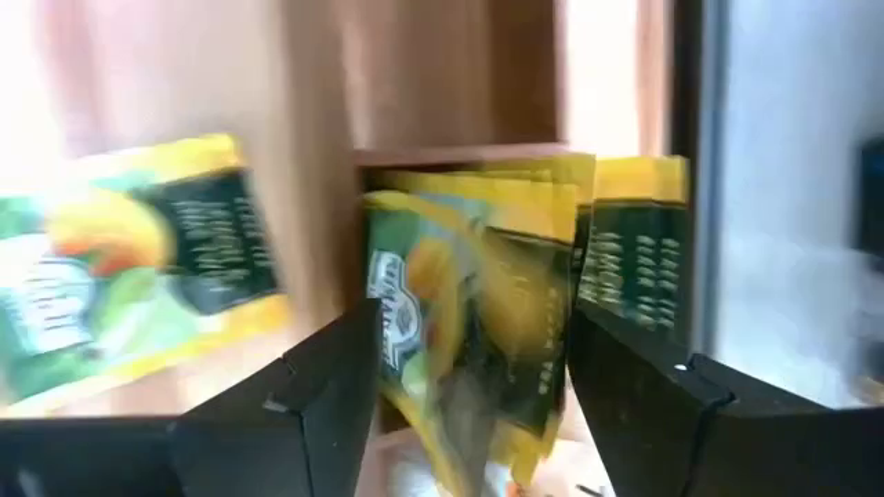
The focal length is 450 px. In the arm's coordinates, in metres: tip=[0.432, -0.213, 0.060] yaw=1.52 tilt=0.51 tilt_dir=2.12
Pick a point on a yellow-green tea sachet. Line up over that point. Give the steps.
Yellow-green tea sachet: pixel (470, 338)
Where the gripper would land: (483, 323)
Error right in the image ≈ -0.003 m
Error up in the image ≈ -0.003 m
Image right, in the arm's axes = (cos(yaw), sin(yaw)) = (cos(1.52), sin(1.52)) = (0.051, 0.999)
Image up, in the arm's axes = (-sin(yaw), cos(yaw)) = (-0.999, 0.051)
Move = error right · image right + error up · image up = -0.003 · (0.051, 0.999) + (-0.003) · (-0.999, 0.051) = (0.003, -0.003) m
Goal = tip + move = (0.432, -0.213) + (0.003, -0.003) = (0.435, -0.216) m
Length of the move = √(0.003² + (-0.003)²) = 0.004 m
Already lined up (within 0.02 m)? 0.004 < 0.02, so yes
